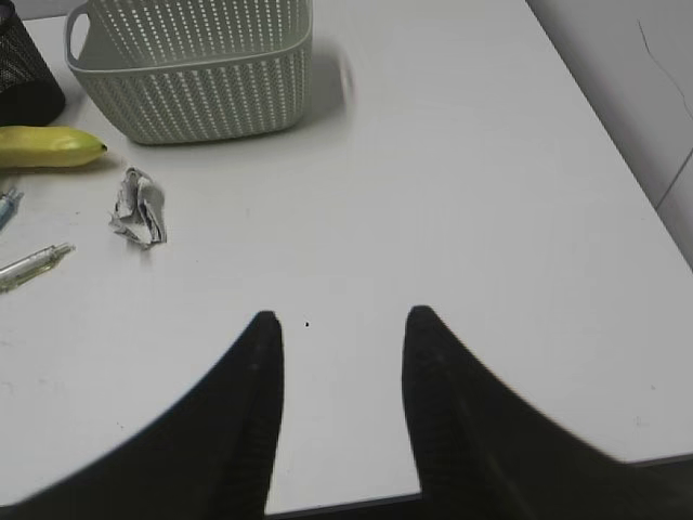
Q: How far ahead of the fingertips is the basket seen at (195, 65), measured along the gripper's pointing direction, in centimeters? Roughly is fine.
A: 34 centimeters
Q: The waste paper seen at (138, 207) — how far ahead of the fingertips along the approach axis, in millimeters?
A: 309 millimeters
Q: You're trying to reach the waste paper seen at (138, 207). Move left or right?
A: left
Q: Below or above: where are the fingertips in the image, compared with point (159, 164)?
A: below
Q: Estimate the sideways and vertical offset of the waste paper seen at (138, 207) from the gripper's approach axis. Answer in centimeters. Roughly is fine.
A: left: 16 centimeters, down: 8 centimeters
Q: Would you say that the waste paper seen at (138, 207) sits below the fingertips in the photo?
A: no
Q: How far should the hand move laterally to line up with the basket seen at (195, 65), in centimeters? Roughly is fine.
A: left: 11 centimeters
